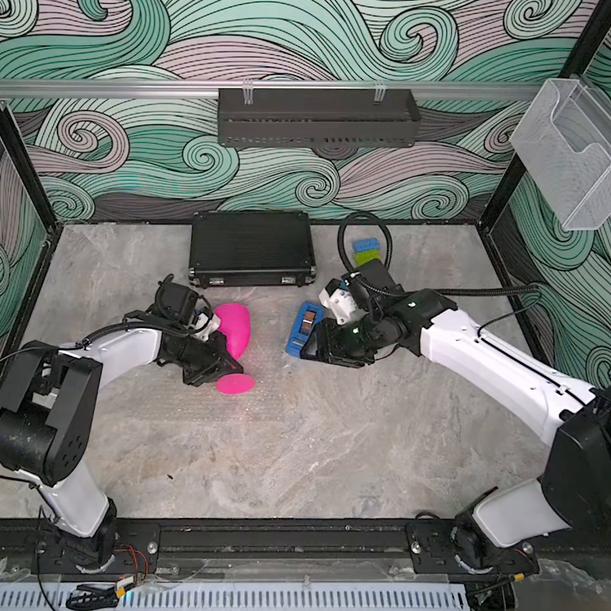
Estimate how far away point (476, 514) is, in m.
0.639
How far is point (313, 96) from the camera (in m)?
0.967
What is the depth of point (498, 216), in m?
1.230
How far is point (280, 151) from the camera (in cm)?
109.8
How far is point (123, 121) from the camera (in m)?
1.059
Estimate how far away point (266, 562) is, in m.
0.736
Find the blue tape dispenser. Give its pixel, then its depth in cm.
(310, 314), 99.6 cm
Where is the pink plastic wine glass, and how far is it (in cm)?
(235, 320), 93.4 cm
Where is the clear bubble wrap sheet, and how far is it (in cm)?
(165, 409), 89.6 cm
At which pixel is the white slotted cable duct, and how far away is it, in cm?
(143, 599), 71.1 cm
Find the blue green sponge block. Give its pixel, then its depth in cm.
(365, 251), 115.2 cm
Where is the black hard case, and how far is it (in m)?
(270, 237), 1.169 m
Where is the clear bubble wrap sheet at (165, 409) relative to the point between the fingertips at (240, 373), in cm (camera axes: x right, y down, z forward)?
-14.7, 7.3, 0.5
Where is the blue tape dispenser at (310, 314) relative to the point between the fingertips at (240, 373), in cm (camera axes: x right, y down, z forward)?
15.0, -10.2, 10.5
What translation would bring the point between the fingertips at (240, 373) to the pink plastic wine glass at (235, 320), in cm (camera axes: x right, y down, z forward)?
-1.1, -9.7, 4.3
